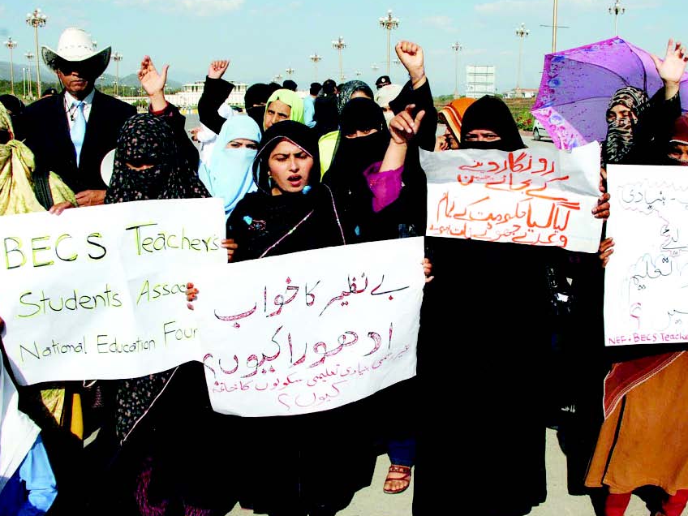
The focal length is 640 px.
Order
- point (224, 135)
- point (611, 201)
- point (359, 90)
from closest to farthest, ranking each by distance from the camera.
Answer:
point (611, 201), point (224, 135), point (359, 90)

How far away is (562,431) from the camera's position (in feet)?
14.0

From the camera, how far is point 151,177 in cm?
301

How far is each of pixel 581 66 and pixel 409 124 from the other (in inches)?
77.9

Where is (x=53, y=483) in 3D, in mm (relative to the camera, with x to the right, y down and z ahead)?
(-1338, 1042, 3108)

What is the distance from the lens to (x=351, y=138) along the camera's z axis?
15.3 feet

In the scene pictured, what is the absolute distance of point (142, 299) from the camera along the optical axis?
2.95 meters

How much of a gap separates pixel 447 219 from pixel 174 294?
4.21 ft

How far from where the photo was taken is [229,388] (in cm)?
292

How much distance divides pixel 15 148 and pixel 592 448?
347cm

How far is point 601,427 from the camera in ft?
10.6

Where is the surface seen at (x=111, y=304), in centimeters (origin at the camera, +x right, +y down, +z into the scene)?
(-103, 21, 295)

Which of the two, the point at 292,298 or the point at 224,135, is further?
the point at 224,135

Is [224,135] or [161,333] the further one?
[224,135]

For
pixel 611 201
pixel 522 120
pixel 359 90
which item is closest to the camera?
pixel 611 201

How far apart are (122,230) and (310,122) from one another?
17.3 ft

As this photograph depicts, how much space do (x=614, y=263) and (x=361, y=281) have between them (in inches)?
46.5

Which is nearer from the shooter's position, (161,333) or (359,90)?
(161,333)

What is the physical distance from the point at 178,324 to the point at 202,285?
0.31 metres

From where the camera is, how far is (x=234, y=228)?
3.02 metres

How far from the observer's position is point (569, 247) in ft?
9.46

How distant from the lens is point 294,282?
287 centimetres

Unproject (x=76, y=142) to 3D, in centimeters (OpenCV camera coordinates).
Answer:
(-170, -74, 422)
